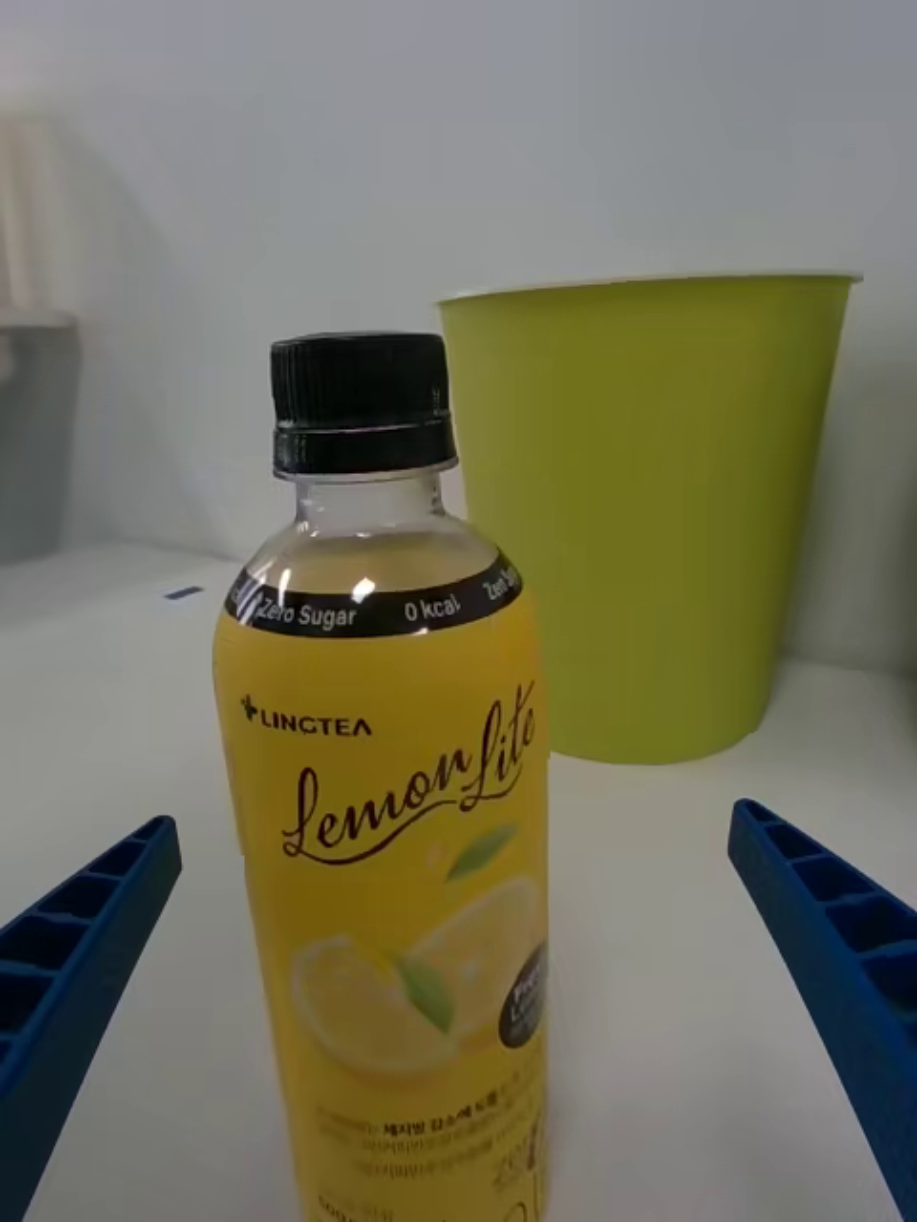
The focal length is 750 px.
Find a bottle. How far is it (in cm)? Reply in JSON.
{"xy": [392, 860], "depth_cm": 12.4}
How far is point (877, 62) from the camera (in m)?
0.375
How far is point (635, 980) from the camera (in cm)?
25.1
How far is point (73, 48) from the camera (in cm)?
69.9
